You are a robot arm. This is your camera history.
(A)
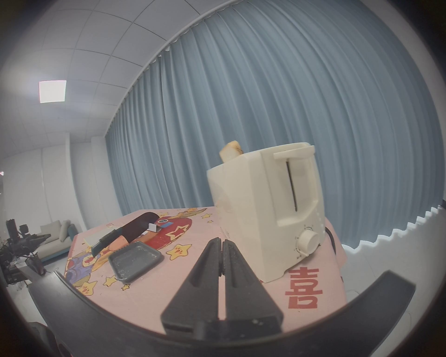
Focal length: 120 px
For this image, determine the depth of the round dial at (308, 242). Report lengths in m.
0.111
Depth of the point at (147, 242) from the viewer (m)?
0.296
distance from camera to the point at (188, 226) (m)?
0.371
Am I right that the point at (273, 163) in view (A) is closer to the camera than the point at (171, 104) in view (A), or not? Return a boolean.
True
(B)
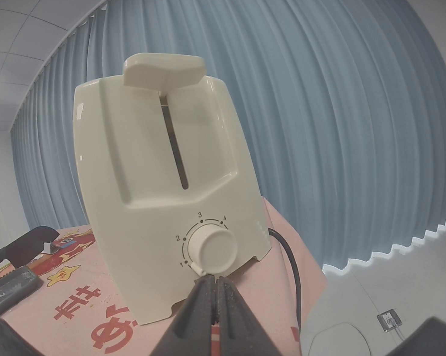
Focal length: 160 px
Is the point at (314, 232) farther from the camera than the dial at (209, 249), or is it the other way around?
point at (314, 232)
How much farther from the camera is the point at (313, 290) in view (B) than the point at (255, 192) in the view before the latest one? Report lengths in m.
0.114
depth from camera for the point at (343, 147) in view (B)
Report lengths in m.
0.692
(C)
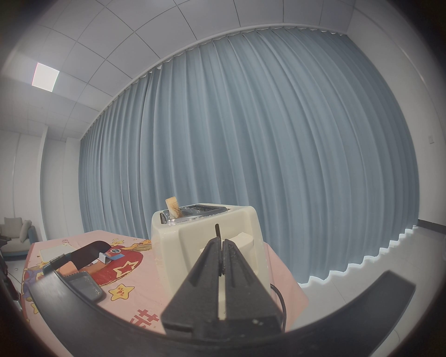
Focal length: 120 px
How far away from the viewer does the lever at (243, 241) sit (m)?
0.115
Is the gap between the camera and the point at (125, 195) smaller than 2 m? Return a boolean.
True
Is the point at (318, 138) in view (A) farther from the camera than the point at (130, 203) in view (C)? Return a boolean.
False
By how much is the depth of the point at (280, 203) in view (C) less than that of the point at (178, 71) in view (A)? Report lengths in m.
0.233
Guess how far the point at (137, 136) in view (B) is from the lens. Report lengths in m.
0.083
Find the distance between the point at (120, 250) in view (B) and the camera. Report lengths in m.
0.070
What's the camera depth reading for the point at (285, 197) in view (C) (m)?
0.795
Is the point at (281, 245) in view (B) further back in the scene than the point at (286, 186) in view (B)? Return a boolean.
False
